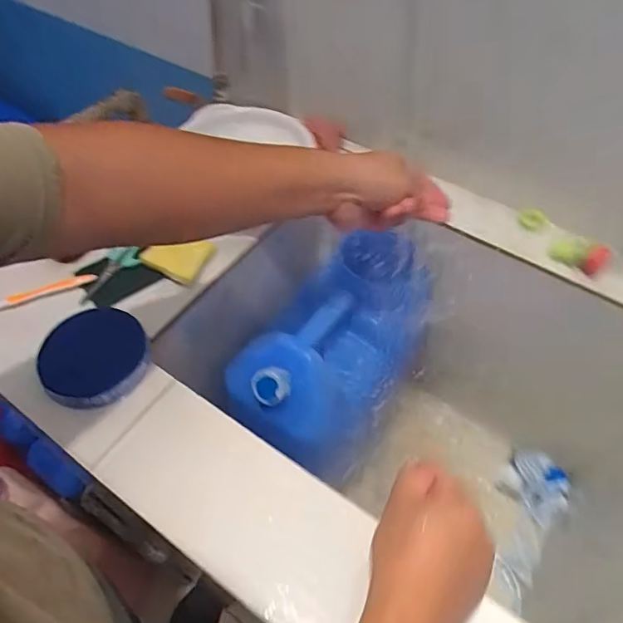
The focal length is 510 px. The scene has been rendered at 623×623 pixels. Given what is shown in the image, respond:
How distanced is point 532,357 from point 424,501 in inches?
18.15

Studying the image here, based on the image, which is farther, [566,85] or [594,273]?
[594,273]

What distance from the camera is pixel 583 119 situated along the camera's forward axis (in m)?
0.62

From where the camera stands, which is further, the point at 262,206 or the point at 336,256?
the point at 336,256

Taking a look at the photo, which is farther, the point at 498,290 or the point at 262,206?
the point at 498,290

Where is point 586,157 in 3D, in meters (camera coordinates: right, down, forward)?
(0.382, -0.214, 0.709)

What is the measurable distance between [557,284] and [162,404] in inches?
20.50

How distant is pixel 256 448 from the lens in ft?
1.75

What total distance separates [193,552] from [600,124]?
0.68 m

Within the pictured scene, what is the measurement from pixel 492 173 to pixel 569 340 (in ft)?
0.91

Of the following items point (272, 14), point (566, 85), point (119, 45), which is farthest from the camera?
point (119, 45)

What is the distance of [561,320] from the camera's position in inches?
27.46

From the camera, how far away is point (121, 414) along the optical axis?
567 mm

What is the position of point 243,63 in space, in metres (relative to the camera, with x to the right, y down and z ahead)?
(-0.118, -0.433, 0.892)

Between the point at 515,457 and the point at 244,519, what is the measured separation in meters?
0.61

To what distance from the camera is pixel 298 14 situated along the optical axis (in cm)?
71.4

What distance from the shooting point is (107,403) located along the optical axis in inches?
22.28

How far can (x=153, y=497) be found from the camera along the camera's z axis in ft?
1.66

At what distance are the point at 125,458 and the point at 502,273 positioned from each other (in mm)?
522

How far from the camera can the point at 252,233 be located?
71.2cm

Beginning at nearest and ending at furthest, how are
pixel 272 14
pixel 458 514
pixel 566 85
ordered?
1. pixel 458 514
2. pixel 566 85
3. pixel 272 14

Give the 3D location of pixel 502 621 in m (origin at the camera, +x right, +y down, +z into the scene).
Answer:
(0.164, 0.266, 0.439)

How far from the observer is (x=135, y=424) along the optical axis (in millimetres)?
561
